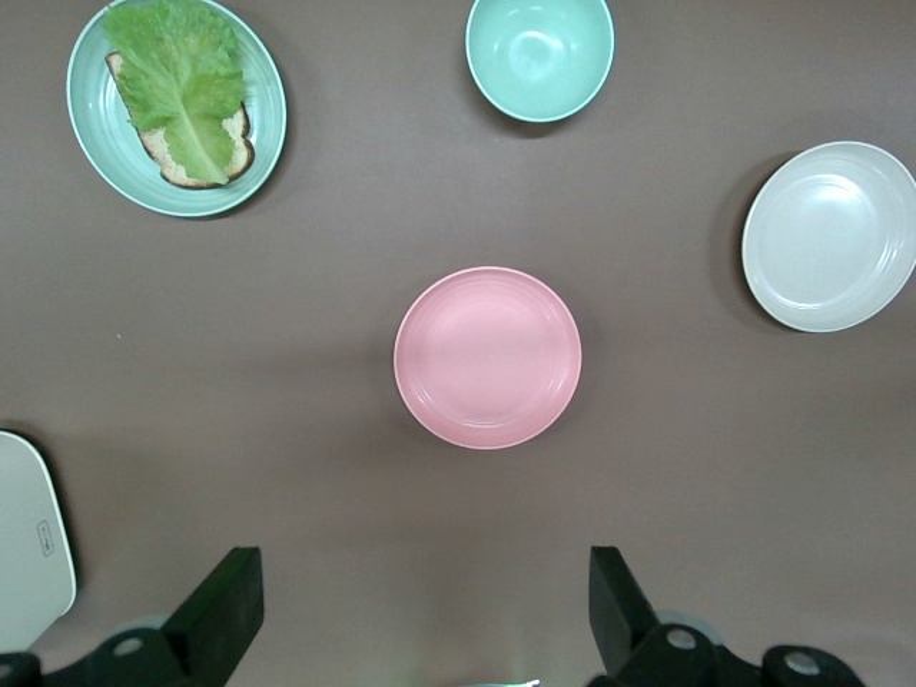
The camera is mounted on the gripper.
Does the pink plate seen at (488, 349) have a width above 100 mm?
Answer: yes
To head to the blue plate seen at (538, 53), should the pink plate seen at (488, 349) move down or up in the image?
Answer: up
